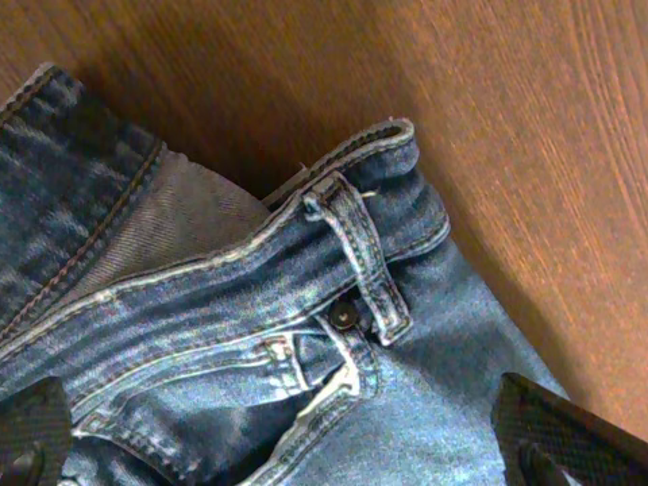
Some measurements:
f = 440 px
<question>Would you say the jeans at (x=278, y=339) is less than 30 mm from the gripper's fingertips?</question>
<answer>No.</answer>
